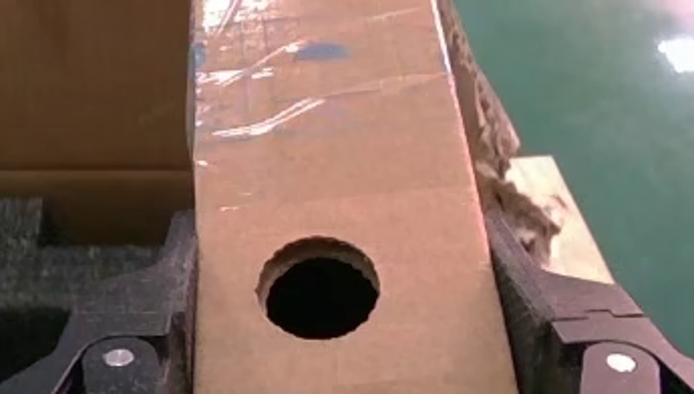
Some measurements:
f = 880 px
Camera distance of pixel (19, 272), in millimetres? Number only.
425
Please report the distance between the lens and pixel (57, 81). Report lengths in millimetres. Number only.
430
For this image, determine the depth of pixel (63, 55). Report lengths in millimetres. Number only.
419
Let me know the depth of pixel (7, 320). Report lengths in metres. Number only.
0.414
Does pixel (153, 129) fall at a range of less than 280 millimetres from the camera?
no
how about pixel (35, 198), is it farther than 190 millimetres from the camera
yes
